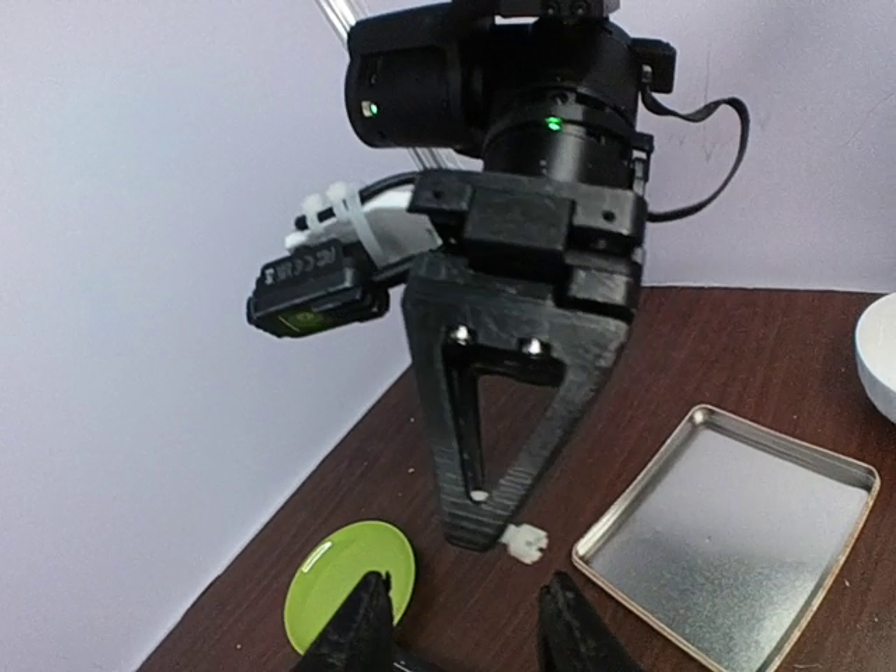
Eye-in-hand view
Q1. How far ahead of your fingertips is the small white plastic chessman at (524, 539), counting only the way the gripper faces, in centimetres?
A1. About 3.5 cm along the axis.

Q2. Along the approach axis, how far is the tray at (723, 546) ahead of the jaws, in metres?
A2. Roughly 0.128 m ahead of the tips.

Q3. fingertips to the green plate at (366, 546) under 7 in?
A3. No

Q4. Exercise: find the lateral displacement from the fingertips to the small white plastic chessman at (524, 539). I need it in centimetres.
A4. 1.8 cm to the right.

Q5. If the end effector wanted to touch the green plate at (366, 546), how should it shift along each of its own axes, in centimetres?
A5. Move 9.5 cm to the left, 26.1 cm down and 24.5 cm forward.

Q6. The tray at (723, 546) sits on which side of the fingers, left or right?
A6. The tray at (723, 546)? right.

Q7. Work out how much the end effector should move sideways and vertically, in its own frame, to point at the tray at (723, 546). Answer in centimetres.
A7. The alignment correction needed for the tray at (723, 546) in the gripper's own frame is 17.5 cm to the right and 14.4 cm down.

